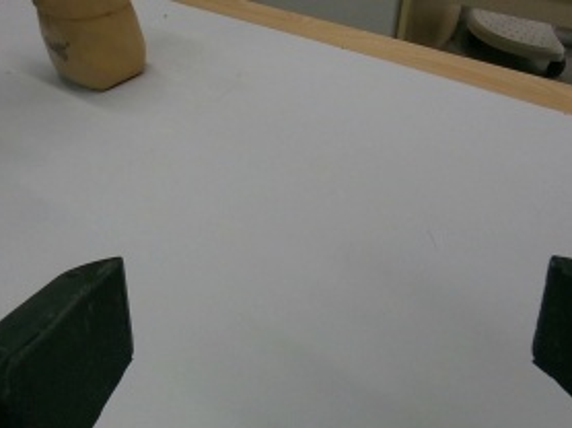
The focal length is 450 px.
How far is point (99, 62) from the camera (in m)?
0.353
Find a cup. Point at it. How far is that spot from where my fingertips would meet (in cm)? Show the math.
Where the fingertips would meet: at (326, 272), depth ≈ 11.2 cm
Cup: at (91, 42), depth ≈ 34.2 cm
Forward = object depth - fingertip depth = 34.2 - 11.2 = 23.0 cm
Right of the fingertips ≈ -16.3 cm
Down from the fingertips ≈ -16.4 cm
Distance = √(forward² + right² + down²) = √(23.0² + (-16.3)² + (-16.4)²) = 32.6 cm
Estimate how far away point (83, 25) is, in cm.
33.2
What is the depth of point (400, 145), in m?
0.317
